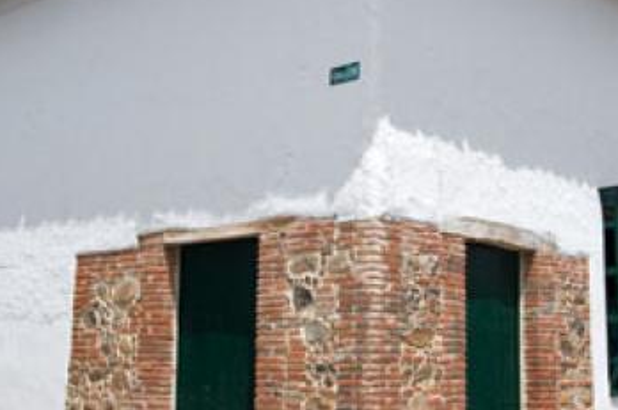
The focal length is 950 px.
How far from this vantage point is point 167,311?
21.7ft

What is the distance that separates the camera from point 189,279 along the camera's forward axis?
665cm

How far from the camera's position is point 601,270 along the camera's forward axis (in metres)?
7.36

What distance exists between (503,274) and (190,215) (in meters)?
2.17

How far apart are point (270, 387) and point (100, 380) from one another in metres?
1.79

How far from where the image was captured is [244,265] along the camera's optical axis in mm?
6272

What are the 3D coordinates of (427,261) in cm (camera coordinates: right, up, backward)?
(70, -33, -565)

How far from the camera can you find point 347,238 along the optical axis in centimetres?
547

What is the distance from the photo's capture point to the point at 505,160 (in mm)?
6417

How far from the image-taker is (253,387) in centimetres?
609

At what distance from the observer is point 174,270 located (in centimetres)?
670

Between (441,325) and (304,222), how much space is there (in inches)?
40.1

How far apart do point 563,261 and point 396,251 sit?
1.97 meters

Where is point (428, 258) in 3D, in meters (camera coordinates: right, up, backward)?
(0.71, -0.31, -5.66)

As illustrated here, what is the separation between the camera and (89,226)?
24.0ft

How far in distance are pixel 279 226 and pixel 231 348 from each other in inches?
37.6

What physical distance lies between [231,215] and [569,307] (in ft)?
8.34

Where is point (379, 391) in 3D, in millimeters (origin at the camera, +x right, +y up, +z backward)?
(389, -1020, -5293)
